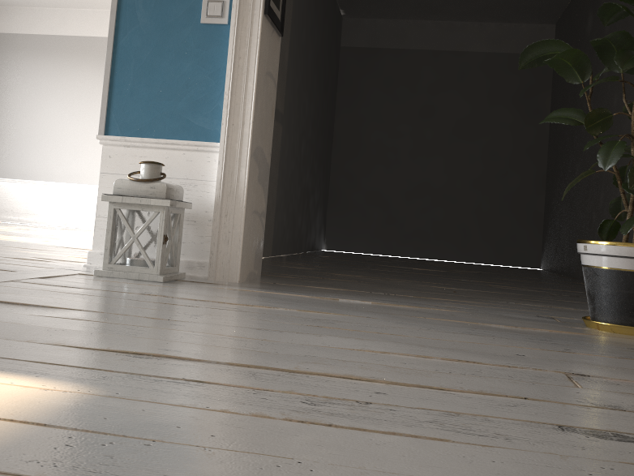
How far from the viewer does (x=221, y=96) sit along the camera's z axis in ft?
10.2

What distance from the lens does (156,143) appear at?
10.3 ft

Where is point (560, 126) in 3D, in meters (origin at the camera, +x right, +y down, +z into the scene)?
(2.71, -1.24, 7.95)

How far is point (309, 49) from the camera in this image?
269 inches

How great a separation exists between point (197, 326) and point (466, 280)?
3.27m

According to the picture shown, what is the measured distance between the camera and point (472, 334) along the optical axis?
205cm

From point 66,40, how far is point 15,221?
2575mm

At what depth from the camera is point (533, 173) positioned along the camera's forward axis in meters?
8.74

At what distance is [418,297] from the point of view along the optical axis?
10.3 ft

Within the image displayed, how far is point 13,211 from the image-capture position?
9.71 m

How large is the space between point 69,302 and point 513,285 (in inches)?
130

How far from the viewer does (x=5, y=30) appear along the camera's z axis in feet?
32.0

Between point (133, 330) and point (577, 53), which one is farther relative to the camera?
point (577, 53)

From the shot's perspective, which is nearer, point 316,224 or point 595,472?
point 595,472

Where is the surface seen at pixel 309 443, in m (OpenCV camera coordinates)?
(-0.01, 0.25, 0.89)

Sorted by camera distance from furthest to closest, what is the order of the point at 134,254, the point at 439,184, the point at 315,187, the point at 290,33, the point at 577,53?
the point at 439,184, the point at 315,187, the point at 290,33, the point at 134,254, the point at 577,53

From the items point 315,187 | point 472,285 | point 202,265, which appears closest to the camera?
point 202,265

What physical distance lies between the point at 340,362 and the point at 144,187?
5.44 feet

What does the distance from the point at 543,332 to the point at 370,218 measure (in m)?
6.79

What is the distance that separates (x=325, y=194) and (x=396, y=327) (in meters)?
6.80

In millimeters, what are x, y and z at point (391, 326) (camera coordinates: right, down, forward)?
(211, 251, 2076)

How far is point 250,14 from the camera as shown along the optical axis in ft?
10.1

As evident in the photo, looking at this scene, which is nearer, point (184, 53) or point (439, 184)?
point (184, 53)
